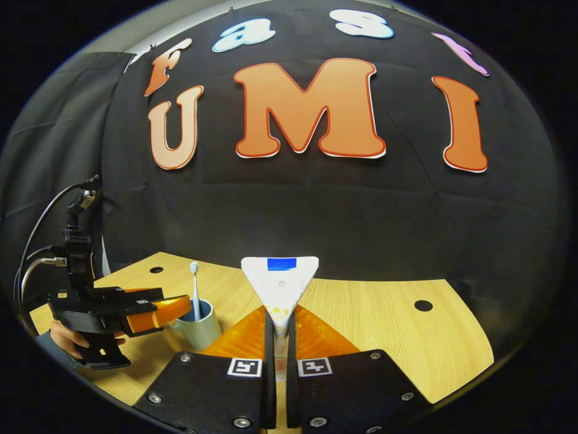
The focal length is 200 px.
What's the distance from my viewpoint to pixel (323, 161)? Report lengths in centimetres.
38.7 cm
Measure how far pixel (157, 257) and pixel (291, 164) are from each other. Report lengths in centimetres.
64.9 cm
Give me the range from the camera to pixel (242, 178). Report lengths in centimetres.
45.7 cm
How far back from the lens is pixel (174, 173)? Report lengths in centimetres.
51.9 cm
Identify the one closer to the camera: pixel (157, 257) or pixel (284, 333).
Pixel (284, 333)
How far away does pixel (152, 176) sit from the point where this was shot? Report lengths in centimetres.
55.5 cm
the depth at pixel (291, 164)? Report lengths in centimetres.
41.0 cm
